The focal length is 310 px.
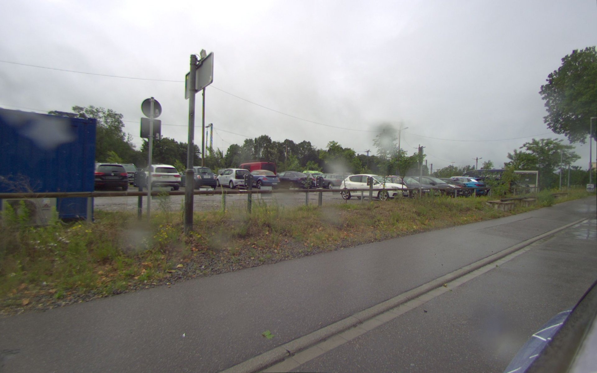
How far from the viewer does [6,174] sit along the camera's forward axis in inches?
242

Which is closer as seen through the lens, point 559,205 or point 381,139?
point 381,139

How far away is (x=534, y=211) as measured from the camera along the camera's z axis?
14.7m

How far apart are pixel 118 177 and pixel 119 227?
41.9ft

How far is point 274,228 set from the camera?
270 inches

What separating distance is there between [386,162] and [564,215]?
31.0ft

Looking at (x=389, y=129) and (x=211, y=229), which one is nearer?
(x=211, y=229)

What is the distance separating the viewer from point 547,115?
58569 millimetres

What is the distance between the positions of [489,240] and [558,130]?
67.3m

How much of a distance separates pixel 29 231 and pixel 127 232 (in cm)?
135

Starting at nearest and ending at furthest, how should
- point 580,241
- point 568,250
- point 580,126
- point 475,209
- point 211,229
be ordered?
1. point 211,229
2. point 568,250
3. point 580,241
4. point 475,209
5. point 580,126

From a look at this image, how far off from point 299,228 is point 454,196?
12.0 m

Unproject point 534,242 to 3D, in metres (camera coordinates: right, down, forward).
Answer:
(6.00, 1.44, 7.71)

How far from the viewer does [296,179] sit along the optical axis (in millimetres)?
25489

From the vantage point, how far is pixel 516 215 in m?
13.2

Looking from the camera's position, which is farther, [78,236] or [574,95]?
[574,95]

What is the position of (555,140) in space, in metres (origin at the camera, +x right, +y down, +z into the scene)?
(29.34, -4.57, 34.65)

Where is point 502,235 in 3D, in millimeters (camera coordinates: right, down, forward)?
(5583, 1365, 8299)

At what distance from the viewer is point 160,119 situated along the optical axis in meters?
6.78

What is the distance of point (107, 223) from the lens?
578cm

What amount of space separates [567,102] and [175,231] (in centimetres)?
6654

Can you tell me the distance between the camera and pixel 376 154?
1292 centimetres

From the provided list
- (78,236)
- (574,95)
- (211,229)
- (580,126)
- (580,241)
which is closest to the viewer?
(78,236)
